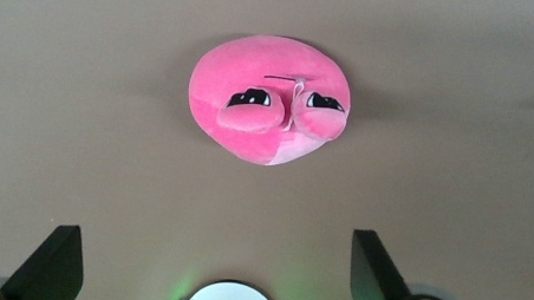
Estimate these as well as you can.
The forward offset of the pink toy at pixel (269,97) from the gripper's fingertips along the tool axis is 0.272 m.
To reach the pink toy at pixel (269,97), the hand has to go right.
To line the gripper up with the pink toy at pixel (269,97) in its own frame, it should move 0.033 m right and 0.027 m up.
